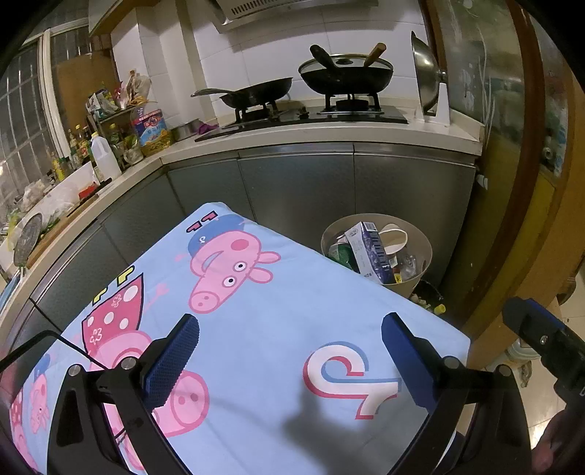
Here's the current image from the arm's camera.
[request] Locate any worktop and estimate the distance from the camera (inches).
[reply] x=278, y=322, 11.1 inches
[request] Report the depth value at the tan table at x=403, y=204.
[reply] not visible
